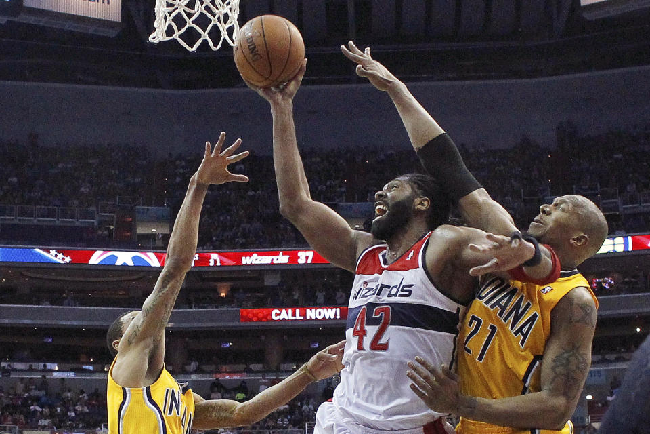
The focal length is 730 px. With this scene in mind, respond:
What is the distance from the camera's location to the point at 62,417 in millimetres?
20594

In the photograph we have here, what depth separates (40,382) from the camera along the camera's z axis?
75.3 ft

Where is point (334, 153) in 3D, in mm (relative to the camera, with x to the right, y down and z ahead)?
(343, -2377, 27234)

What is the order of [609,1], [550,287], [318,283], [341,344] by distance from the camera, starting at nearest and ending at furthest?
[550,287]
[341,344]
[609,1]
[318,283]

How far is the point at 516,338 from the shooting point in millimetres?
2959

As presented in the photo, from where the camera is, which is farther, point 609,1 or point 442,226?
point 609,1

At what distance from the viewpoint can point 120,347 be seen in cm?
387

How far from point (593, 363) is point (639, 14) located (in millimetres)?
11135

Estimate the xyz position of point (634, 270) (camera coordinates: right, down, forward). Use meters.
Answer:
(10.35, 1.80, 24.28)

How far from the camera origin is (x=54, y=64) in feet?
85.4

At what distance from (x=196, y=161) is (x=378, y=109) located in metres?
7.13

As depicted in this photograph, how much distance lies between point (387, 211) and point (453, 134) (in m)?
24.6

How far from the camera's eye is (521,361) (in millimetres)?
2938

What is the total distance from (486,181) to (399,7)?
6756mm

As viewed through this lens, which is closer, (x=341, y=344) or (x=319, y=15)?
(x=341, y=344)

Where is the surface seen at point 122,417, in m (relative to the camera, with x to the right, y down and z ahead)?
(-1.07, 1.06, 3.83)

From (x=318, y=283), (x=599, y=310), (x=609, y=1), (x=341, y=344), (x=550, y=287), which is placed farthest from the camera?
(x=318, y=283)

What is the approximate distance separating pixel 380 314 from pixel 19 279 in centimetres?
2470

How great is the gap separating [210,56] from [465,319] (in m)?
24.3

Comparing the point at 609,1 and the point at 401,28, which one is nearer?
the point at 609,1

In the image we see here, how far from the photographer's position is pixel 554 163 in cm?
2573

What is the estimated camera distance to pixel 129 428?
384 cm

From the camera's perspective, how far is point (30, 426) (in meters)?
19.4
